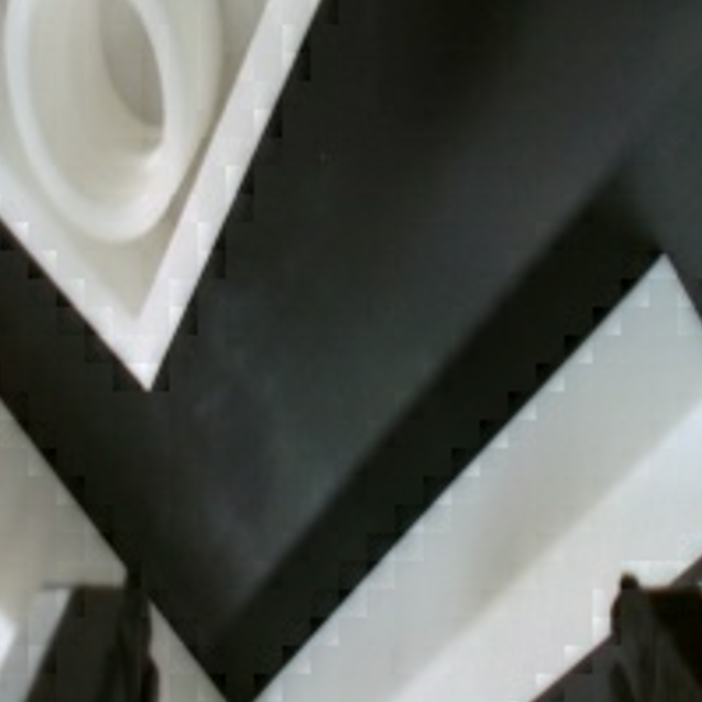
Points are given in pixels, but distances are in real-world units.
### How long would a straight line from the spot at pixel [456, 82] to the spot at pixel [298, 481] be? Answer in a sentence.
Taking depth into account, the spot at pixel [456, 82] and the spot at pixel [298, 481] are 7.6 cm apart.

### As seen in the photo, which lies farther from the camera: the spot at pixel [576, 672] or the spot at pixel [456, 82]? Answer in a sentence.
Between the spot at pixel [456, 82] and the spot at pixel [576, 672], the one that lies farther from the camera is the spot at pixel [576, 672].

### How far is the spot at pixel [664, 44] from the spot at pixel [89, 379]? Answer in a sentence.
A string stretched from the spot at pixel [664, 44] to the spot at pixel [89, 379] would measure 14.9 cm.

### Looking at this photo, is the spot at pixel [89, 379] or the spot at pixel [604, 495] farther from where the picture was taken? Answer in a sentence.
Of the spot at pixel [89, 379] and the spot at pixel [604, 495], the more remote from the camera is the spot at pixel [89, 379].

